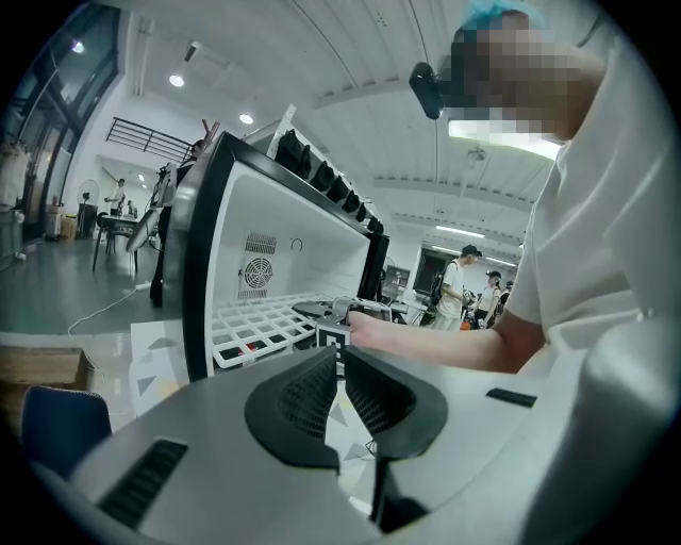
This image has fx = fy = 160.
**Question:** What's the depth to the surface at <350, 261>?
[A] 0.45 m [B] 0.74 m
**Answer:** A

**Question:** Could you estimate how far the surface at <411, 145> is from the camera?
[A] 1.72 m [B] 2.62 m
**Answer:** A

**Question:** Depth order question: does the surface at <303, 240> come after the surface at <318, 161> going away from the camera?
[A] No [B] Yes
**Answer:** A

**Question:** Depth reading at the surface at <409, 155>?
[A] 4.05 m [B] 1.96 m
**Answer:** B

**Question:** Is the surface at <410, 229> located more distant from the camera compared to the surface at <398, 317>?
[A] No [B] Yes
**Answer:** B

